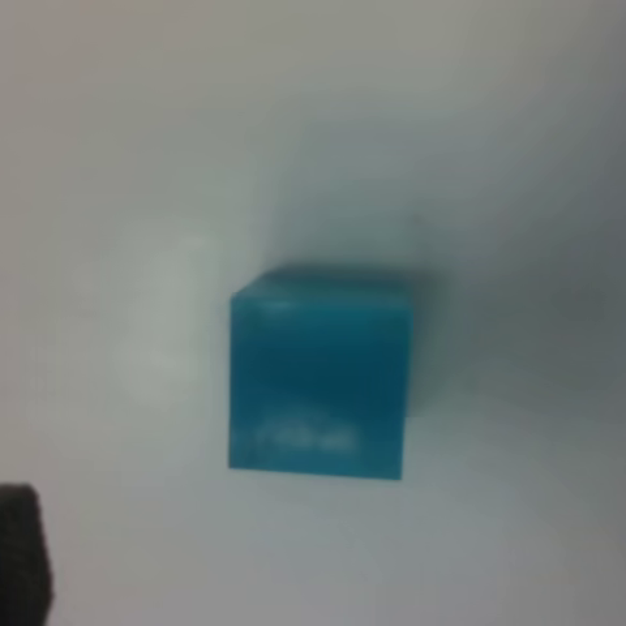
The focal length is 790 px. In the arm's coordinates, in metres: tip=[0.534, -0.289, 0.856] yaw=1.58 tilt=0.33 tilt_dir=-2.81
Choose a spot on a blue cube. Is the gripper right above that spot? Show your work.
Blue cube: pixel (320, 338)
Spot straight below the gripper: (363, 426)
Gap right in the image ≈ -0.010 m
Gap up in the image ≈ 0.020 m
Image right, in the arm's axes = (cos(yaw), sin(yaw)) = (cos(1.58), sin(1.58)) = (-0.009, 1.000)
Image up, in the arm's axes = (-sin(yaw), cos(yaw)) = (-1.000, -0.009)
Move = gap right × image right + gap up × image up = -0.010 × (-0.009, 1.000) + 0.020 × (-1.000, -0.009) = (-0.020, -0.010) m
Target = tip + move = (0.534, -0.289) + (-0.020, -0.010) = (0.514, -0.299) m
Distance to move = √((-0.020)² + (-0.010)²) = 0.022 m
Lined up (within 0.02 m)? 0.022 ≥ 0.02, so no
